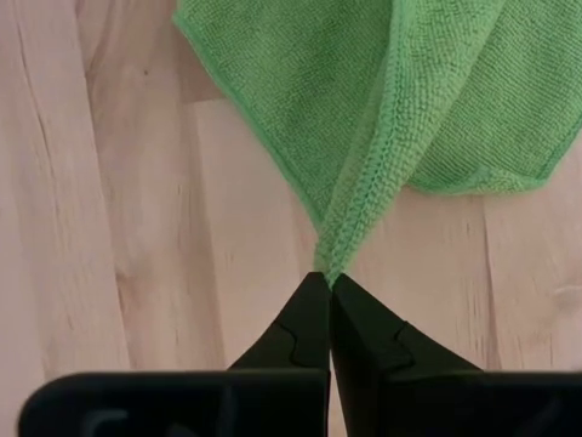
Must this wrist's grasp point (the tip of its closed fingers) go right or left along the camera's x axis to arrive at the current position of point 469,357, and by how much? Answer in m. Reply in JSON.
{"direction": "right", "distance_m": 0.074}

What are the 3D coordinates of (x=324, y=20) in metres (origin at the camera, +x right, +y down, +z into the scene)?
(0.015, -0.091, 0.181)

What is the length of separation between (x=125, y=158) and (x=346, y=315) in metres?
0.152

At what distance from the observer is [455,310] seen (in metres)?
0.185

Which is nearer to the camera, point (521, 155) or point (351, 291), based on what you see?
point (351, 291)

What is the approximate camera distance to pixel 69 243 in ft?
0.638

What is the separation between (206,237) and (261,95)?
0.236 ft

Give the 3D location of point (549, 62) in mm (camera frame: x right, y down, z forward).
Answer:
(118, -71, 176)

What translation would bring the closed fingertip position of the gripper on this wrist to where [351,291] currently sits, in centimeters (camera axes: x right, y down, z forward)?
(0.2, -0.2, -1.8)

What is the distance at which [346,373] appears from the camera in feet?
0.277

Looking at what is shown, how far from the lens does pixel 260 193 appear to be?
189 mm

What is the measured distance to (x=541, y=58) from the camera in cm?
17.7

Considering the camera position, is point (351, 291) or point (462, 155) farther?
point (462, 155)

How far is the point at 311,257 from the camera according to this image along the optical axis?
0.619ft

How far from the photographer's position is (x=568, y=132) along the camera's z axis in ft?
0.584

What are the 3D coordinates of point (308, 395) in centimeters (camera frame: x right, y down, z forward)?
(0.2, 1.6, 3.5)

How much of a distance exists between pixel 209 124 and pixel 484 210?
137 millimetres

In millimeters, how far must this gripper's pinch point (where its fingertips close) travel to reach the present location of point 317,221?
78

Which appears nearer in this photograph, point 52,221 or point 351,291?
point 351,291

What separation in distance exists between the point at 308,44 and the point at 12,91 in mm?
147

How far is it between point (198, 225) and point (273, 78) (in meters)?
0.078

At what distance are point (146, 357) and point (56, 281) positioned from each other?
5.8cm

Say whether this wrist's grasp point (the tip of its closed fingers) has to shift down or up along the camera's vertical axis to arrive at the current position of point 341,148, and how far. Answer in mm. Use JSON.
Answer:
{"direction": "up", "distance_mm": 51}

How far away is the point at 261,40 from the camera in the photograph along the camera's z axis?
0.183 metres

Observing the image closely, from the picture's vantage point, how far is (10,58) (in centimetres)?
19.4
